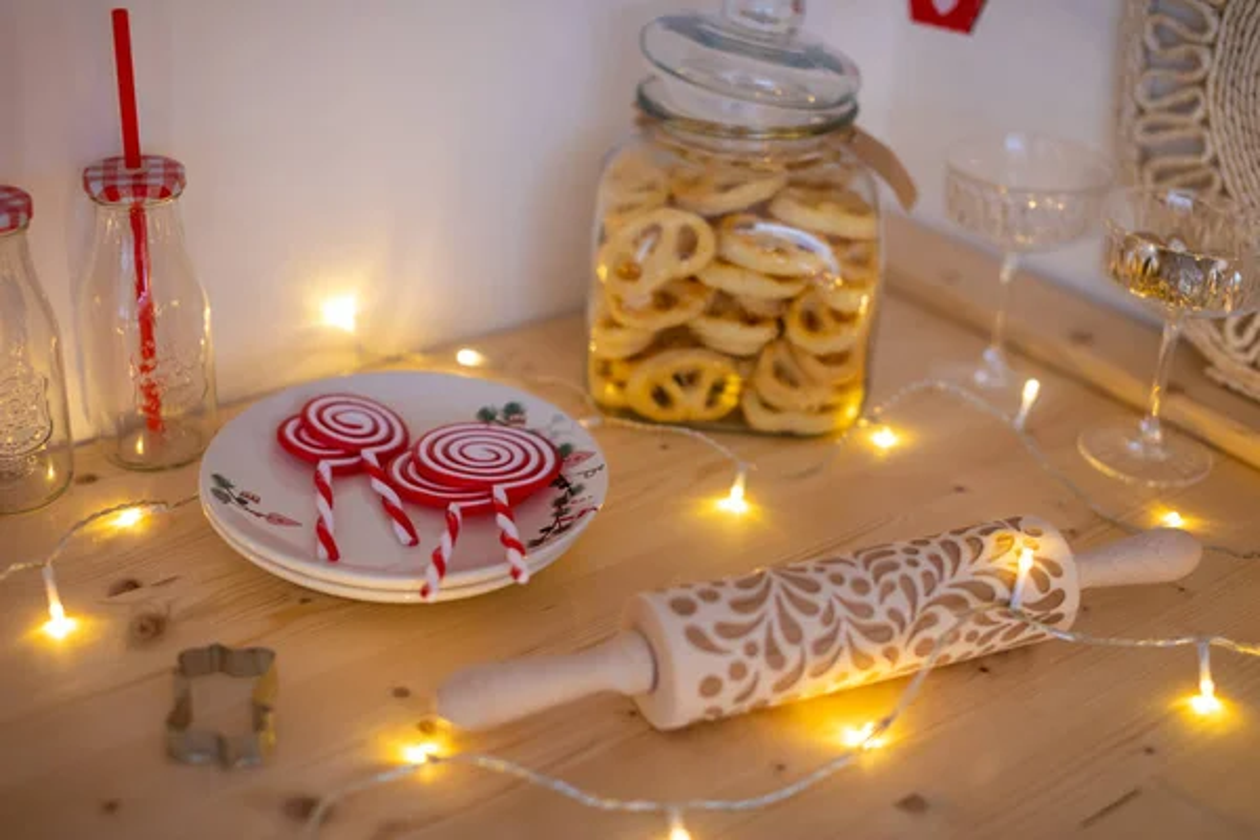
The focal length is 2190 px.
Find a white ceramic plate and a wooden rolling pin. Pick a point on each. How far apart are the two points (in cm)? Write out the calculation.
White ceramic plate: at (364, 532), depth ~ 106.1 cm
Wooden rolling pin: at (822, 624), depth ~ 98.3 cm
Gap in the image plane ~ 21.8 cm
Depth gap = 106.1 - 98.3 = 7.8 cm
Total distance = sqrt(gap in the image plane**2 + depth gap**2) = sqrt(21.8**2 + 7.8**2) = 23.2 cm
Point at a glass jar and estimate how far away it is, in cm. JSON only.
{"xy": [145, 320], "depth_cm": 110.8}
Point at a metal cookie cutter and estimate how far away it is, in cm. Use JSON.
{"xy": [213, 740], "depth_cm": 94.5}
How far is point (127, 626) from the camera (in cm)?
102.2
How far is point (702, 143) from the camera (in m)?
1.159
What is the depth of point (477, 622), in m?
1.043
